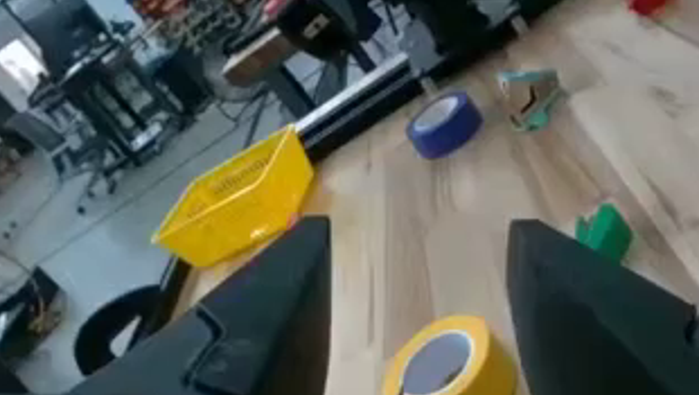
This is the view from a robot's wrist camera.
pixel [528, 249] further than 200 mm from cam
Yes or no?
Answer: no
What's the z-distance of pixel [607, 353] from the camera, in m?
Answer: 0.075 m
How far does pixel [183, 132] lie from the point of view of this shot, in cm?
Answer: 446.3 cm
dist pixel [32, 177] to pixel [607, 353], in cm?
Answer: 467.1 cm
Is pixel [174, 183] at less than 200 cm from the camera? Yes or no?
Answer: no
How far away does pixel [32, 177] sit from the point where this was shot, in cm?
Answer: 434.3 cm
